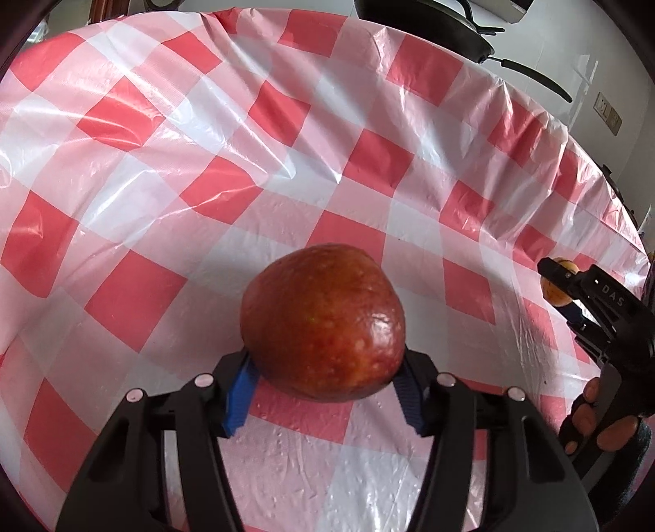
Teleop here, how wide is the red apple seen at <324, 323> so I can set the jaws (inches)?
2.4
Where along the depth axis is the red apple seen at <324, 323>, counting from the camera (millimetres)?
81
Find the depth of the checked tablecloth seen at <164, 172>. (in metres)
0.138
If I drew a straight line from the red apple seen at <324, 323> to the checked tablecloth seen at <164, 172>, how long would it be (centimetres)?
15.1
